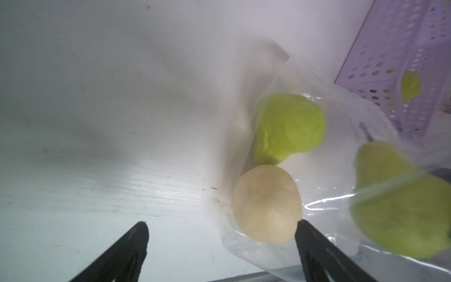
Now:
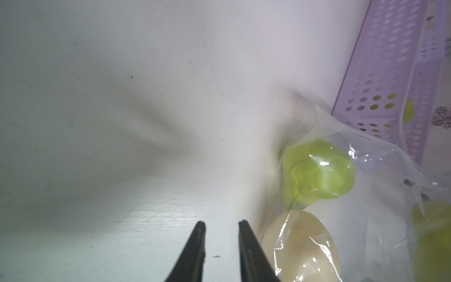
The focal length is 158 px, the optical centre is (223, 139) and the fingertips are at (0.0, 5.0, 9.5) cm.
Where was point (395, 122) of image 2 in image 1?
[393, 85]
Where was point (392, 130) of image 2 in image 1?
[391, 96]
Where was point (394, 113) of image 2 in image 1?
[393, 77]
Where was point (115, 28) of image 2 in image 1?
out of view
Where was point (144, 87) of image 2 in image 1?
[157, 19]
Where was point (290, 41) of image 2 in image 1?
out of view
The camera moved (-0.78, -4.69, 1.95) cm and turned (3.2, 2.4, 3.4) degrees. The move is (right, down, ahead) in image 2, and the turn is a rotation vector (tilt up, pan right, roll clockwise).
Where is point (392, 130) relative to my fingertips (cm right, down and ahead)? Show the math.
In image 1: (391, 96)
Lens distortion: small
With the camera's turn undone = (391, 96) rotated by (-3.2, -2.4, -3.4) degrees = (373, 98)
Parallax in y = 98 - 130 = -32 px
Pixels from centre = 98 - 139 = -41 px
Depth = (focal length × move down - pixels from centre × move ahead) / parallax = (158 × (-4.69) - (-41) × 1.95) / (-32) = (-741.02 - (-79.95)) / (-32) = -661.07 / (-32) = 20.7 cm
Right of the camera = (x - centre x) × depth / focal length = (392 - 223) × 20.7 / 158 = 22.1 cm
Down from the camera = (y - centre y) × depth / focal length = (130 - 139) × 20.7 / 158 = -1.2 cm
Offset = (right, down, depth) - fingertips = (22.1, -1.2, 20.7) - (0.0, 5.0, 9.5) = (22.1, -6.2, 11.2) cm
Between the fingers? no
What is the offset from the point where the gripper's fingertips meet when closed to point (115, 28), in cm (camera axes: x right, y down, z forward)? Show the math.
In image 1: out of view, so can't triangulate
Depth ≈ 10.1 cm
Right of the camera ≈ -6.9 cm
Down from the camera ≈ -6.6 cm
Offset = (right, down, depth) - fingertips = (-6.9, -6.6, 10.1) - (0.0, 5.0, 9.5) = (-6.9, -11.6, 0.6) cm
Between the fingers? no
